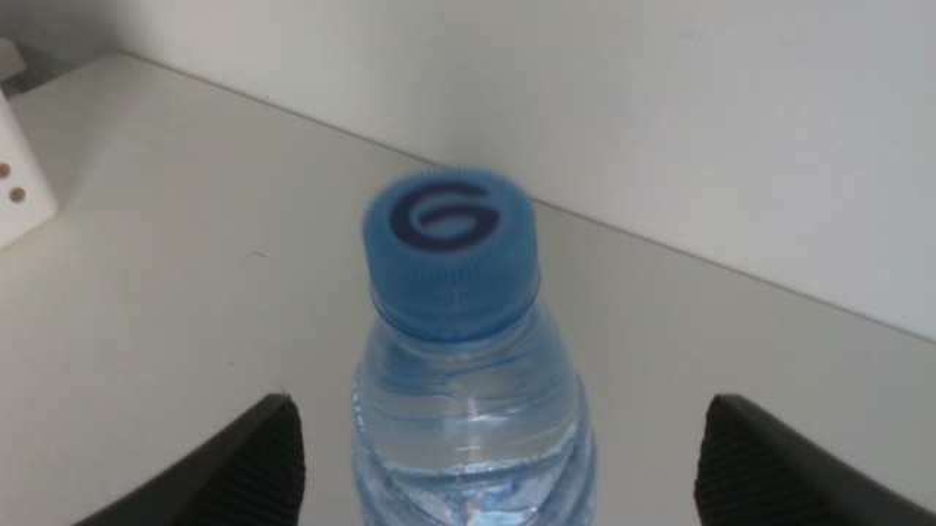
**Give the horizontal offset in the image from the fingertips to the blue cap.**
left 0.3in

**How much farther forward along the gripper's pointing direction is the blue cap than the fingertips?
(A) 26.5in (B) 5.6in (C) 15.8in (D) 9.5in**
(D)

